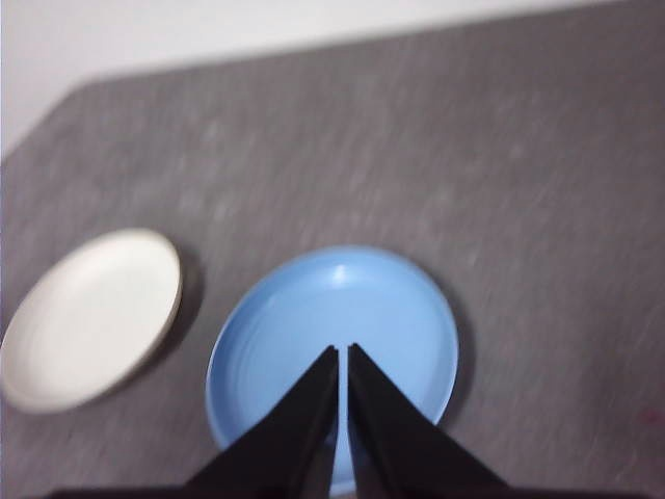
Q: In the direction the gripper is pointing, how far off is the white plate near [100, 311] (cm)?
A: 33.2 cm
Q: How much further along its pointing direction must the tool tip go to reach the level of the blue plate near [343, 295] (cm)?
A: 26.6 cm
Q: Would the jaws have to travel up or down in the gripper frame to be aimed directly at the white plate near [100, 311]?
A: down
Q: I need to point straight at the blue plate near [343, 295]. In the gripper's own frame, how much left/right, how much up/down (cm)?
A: right by 0.2 cm; down by 11.7 cm
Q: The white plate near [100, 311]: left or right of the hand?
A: left
